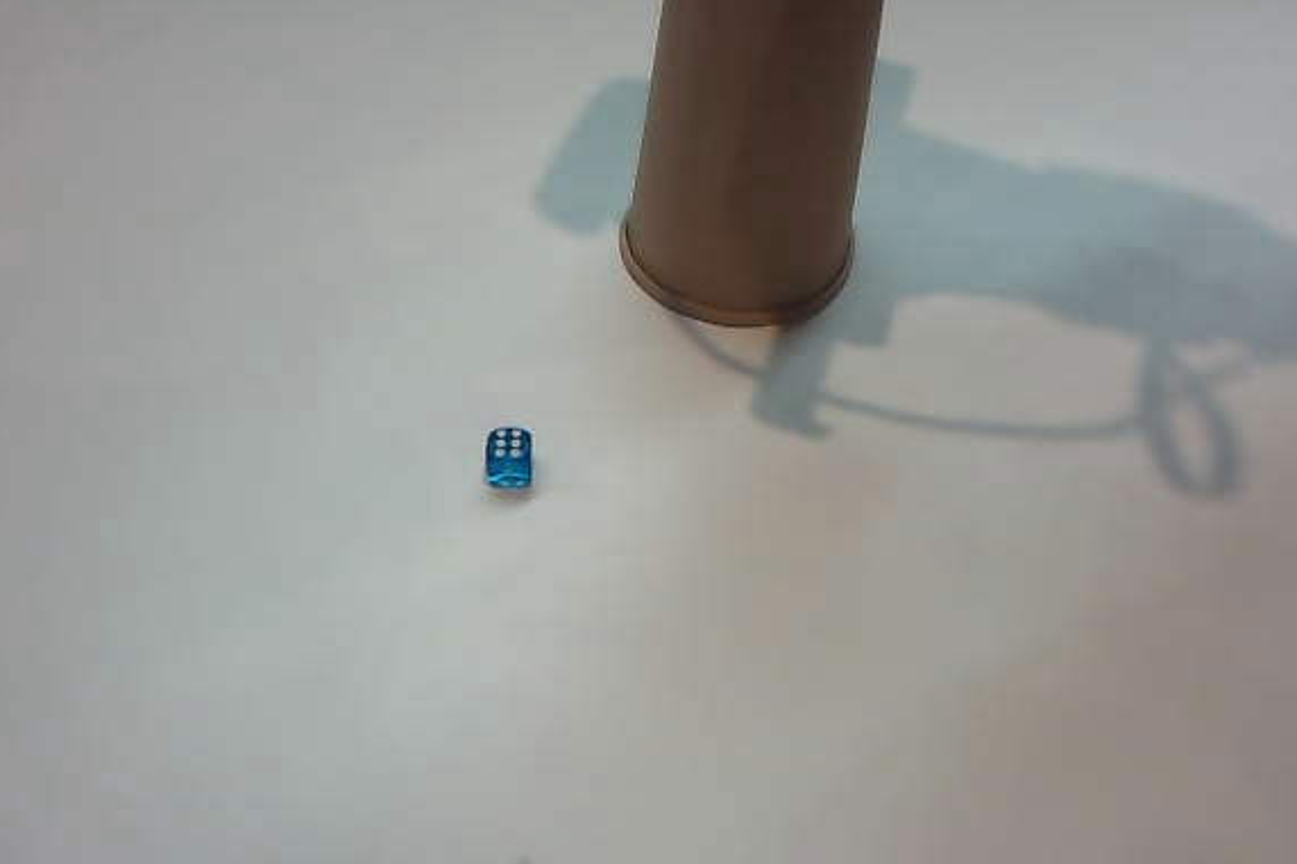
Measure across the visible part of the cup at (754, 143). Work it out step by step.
True size ≈ 5.8 cm
Edges: (645, 130), (859, 156)
Size in the image = √((859 − 645)² + (156 − 130)²) = 216 px
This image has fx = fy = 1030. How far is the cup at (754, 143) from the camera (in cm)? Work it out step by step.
Distance from the camera = focal length × true size ÷ size in the image = 1030 × 5.8 ÷ 216 = 27.7 cm
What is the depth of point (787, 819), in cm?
22.0
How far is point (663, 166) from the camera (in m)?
0.28
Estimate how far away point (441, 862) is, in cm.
21.2
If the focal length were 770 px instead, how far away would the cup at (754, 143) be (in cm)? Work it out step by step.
Distance from the camera = focal length × true size ÷ size in the image = 770 × 5.8 ÷ 216 = 20.7 cm
